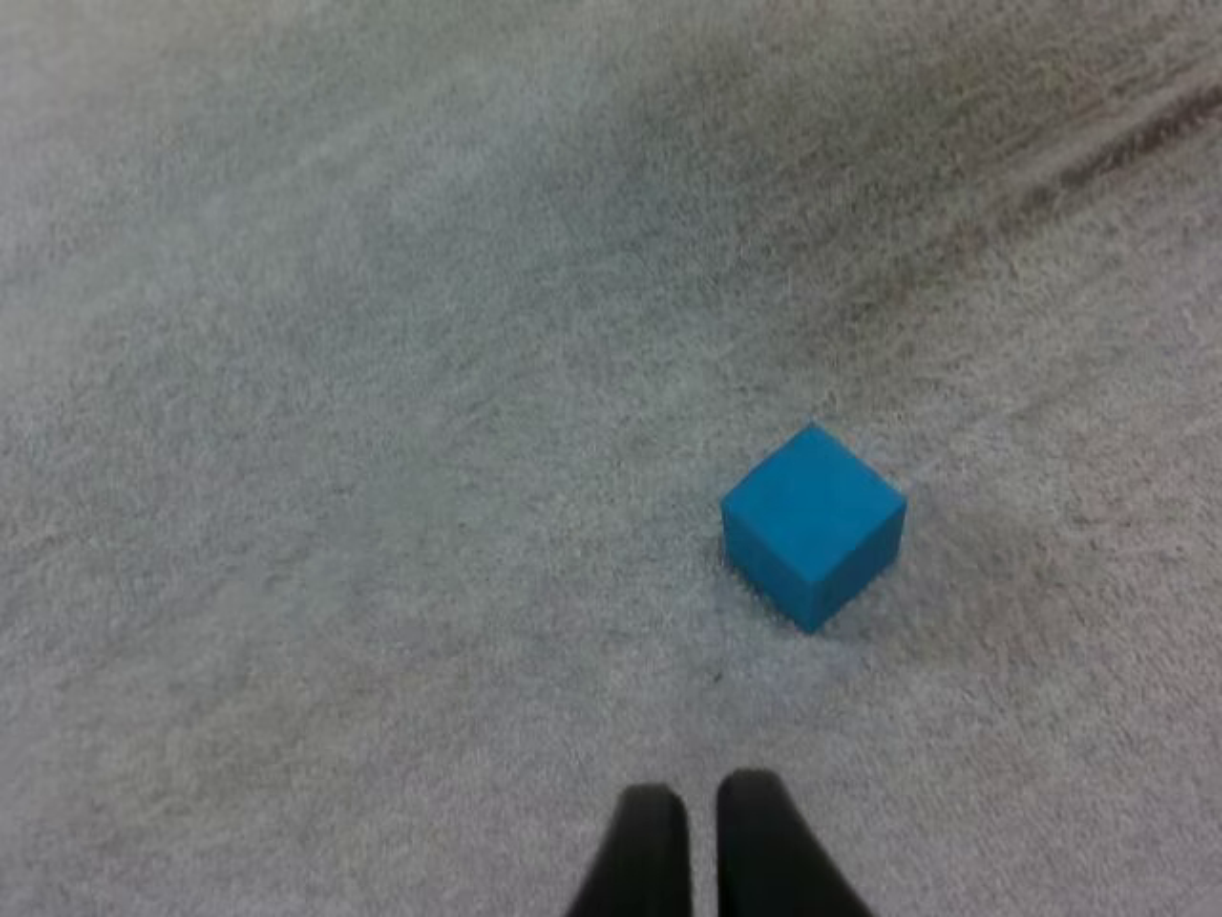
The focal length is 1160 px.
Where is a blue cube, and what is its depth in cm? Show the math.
Pixel: (812, 520)
Edges: (753, 584), (868, 469)
Apparent size = √((868 − 753)² + (584 − 469)²) = 163 px
Real size ≈ 4.6 cm
Depth = focal length × real size / apparent size = 1160 × 4.6 / 163 = 32.7 cm
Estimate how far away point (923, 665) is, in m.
0.308
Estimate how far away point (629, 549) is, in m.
0.337
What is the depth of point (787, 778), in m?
0.300
